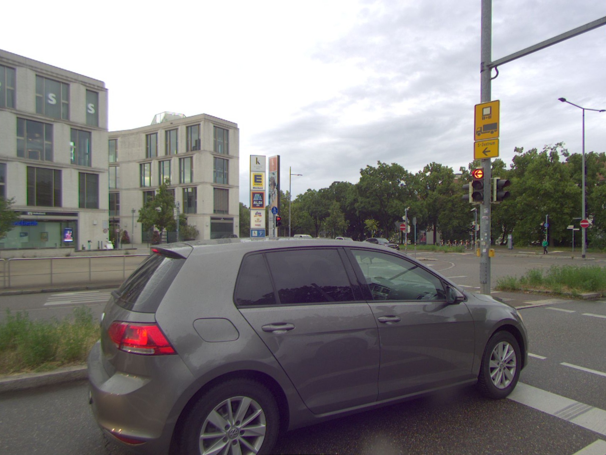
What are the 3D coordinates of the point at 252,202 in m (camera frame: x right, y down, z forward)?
(-5.35, -2.53, 39.22)

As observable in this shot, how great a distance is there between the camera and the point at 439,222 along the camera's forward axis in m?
58.2

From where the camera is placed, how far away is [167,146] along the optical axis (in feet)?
170

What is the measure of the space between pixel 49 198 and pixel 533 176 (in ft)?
182

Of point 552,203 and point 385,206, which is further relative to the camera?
point 385,206

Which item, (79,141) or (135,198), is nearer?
(79,141)

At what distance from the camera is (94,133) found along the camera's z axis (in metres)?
37.3

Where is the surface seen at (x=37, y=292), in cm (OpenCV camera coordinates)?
(-783, 183, 1100)

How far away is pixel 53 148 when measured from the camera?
3442 centimetres

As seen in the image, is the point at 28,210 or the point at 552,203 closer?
the point at 28,210

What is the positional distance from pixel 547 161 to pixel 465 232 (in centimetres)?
1458

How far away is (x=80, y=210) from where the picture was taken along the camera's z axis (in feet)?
119

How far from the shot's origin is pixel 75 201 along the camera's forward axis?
3589 centimetres

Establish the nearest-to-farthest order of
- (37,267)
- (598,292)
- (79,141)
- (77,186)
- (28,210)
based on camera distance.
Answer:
(598,292), (37,267), (28,210), (77,186), (79,141)

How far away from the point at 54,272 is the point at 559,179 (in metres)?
53.4

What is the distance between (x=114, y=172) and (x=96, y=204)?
21679 millimetres

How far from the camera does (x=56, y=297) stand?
395 inches

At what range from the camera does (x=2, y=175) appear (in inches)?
1242

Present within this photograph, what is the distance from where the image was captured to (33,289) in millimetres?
11268

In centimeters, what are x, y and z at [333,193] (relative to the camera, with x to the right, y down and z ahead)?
(590, -625, 7144)

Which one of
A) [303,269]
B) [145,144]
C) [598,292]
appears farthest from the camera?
[145,144]

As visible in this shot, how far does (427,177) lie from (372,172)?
41.3 feet

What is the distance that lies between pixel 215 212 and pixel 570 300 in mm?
44600
